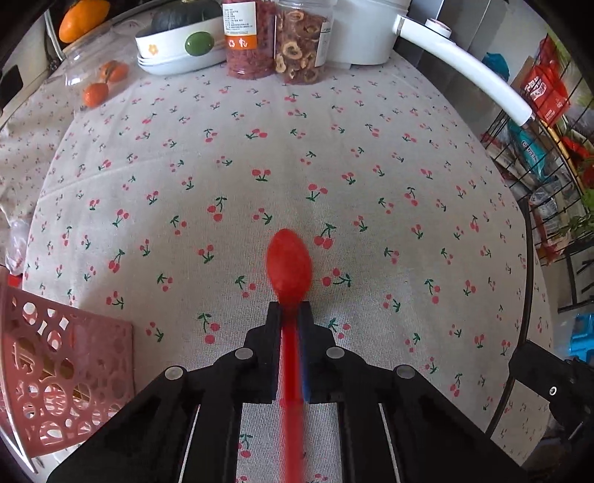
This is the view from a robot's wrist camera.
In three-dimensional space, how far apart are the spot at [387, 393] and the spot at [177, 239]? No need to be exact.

Around 14 centimetres.

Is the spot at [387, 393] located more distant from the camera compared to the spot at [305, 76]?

Nope.

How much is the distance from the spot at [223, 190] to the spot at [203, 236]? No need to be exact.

Estimated: 4 centimetres.

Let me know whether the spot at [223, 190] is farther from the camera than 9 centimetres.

Yep.

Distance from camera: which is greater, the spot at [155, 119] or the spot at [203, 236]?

The spot at [155, 119], I'd say.

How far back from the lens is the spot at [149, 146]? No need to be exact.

Approximately 16 centimetres.

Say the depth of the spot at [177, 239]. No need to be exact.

14 centimetres or so.

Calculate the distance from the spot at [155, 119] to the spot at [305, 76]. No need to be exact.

Best guess: 17 centimetres.

